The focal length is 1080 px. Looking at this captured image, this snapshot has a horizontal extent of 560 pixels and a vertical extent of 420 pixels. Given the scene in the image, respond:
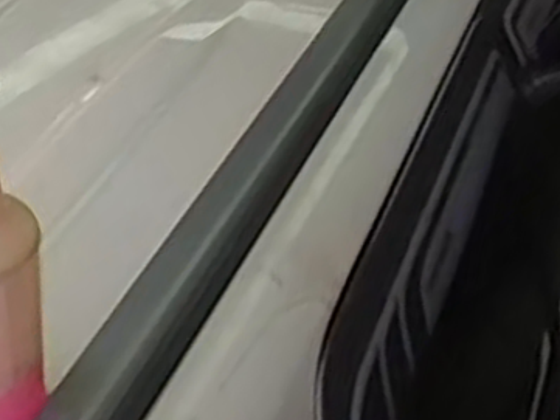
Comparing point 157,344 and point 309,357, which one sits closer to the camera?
point 157,344

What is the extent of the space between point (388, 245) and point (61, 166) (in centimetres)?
29.0

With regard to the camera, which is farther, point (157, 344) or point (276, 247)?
point (276, 247)

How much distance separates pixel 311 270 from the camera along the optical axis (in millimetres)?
848

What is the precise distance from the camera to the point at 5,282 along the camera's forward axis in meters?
0.590

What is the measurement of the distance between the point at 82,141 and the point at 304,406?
33.8 centimetres

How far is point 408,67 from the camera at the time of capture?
131.6 centimetres

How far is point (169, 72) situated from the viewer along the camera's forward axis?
3.550ft

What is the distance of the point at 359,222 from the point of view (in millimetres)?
911

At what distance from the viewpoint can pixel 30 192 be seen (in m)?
0.932

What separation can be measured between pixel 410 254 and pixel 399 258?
2.4 cm

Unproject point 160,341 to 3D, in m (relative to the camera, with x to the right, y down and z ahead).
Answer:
(-0.081, 0.090, 0.740)

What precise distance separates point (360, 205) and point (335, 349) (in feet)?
0.469

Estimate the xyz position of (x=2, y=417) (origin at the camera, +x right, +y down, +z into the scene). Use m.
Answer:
(-0.166, 0.125, 0.641)

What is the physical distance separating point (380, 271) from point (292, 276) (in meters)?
0.100

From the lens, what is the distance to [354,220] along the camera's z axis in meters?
0.910

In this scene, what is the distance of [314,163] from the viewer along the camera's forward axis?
0.960 m

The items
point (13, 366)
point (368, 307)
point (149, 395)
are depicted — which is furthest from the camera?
point (368, 307)

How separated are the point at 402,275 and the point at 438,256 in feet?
0.310

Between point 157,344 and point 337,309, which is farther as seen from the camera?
point 337,309

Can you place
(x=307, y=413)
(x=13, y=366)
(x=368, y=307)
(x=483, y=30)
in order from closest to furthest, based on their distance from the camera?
(x=13, y=366) < (x=307, y=413) < (x=368, y=307) < (x=483, y=30)

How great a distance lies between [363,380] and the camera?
2.783 feet

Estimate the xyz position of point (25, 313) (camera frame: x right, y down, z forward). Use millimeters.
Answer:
(-148, 61, 622)
